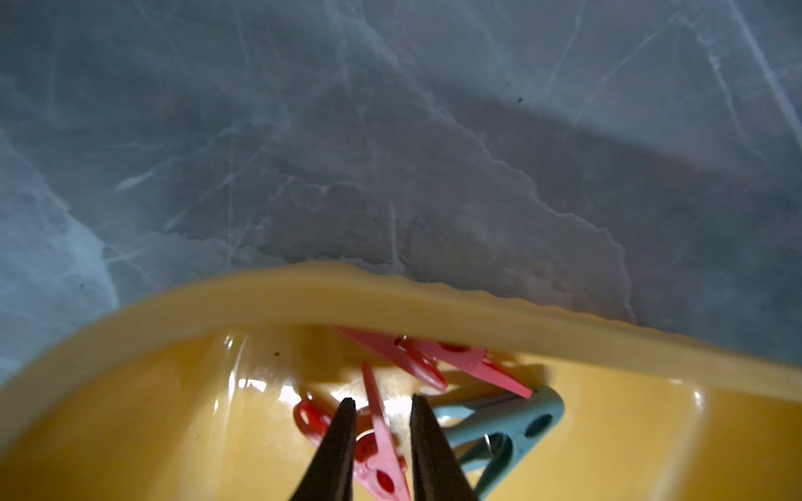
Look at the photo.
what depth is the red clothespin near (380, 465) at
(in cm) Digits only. 10.9
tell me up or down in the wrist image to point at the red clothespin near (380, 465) down
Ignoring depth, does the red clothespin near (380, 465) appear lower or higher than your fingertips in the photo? lower
